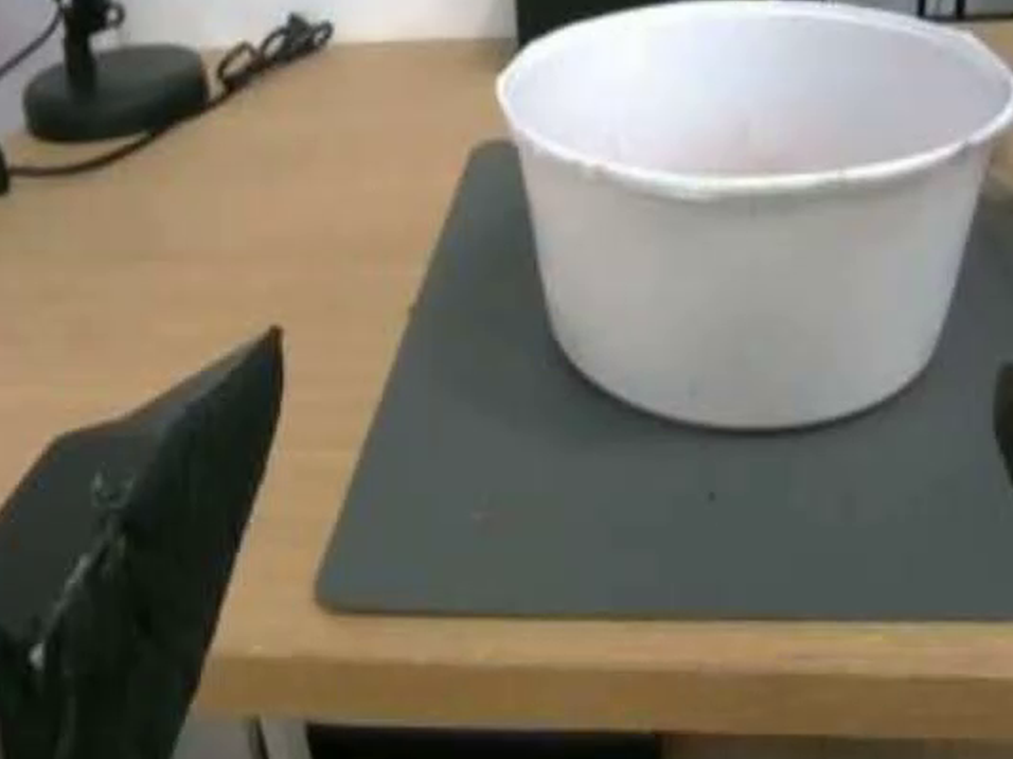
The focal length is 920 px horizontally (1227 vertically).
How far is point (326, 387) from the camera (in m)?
0.438
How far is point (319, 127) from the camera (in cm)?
71.3
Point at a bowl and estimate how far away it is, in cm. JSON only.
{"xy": [754, 216], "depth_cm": 32.9}
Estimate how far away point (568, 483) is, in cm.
37.2
